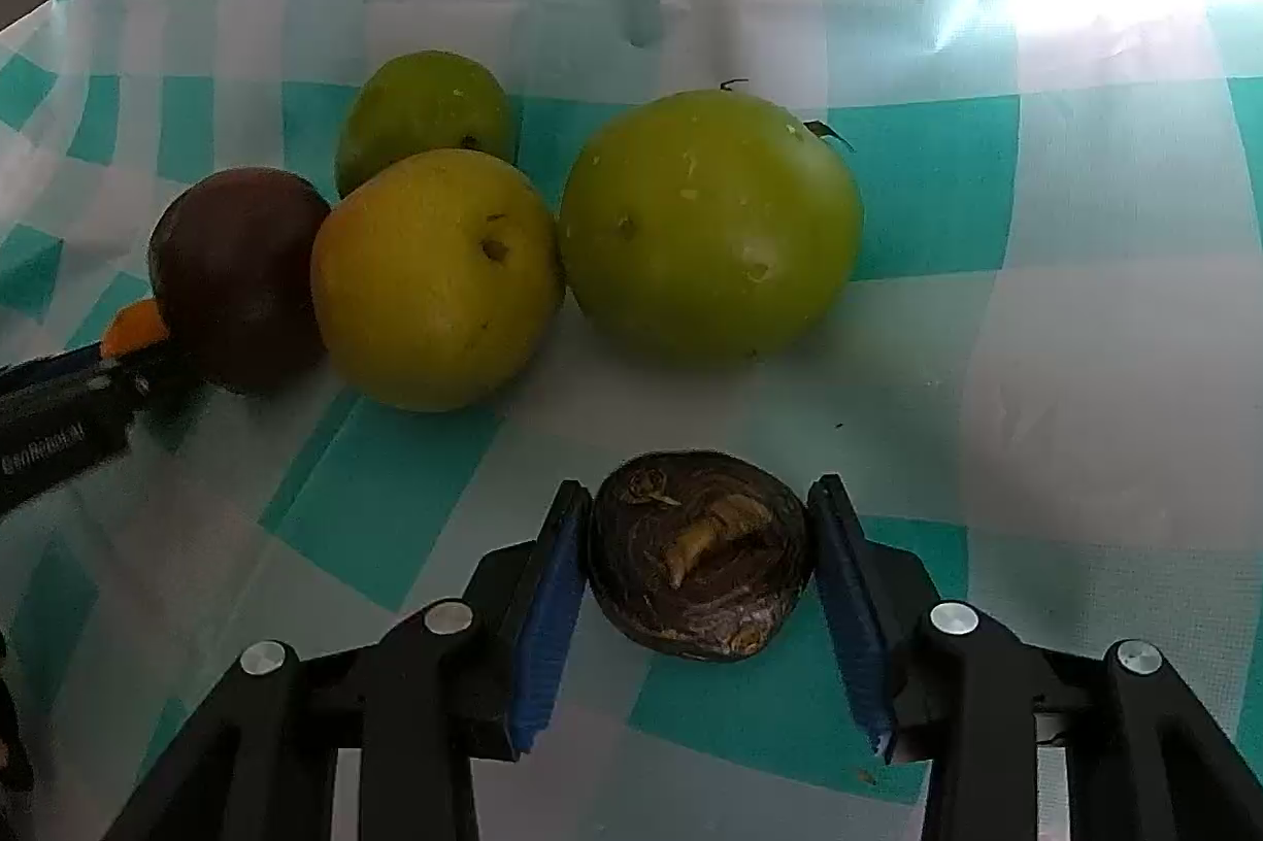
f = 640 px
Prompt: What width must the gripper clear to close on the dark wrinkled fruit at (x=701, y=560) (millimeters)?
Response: That'd be about 38 mm.

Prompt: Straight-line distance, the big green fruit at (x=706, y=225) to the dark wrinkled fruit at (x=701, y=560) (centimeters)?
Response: Around 6 cm, point to point.

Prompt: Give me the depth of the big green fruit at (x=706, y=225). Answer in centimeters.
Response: 12 cm.

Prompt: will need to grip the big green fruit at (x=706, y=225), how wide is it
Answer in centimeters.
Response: I'd say 6 cm.

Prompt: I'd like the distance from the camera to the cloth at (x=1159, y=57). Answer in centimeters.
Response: Around 11 cm.

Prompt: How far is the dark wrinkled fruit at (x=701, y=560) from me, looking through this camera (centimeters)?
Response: 10 cm or so.

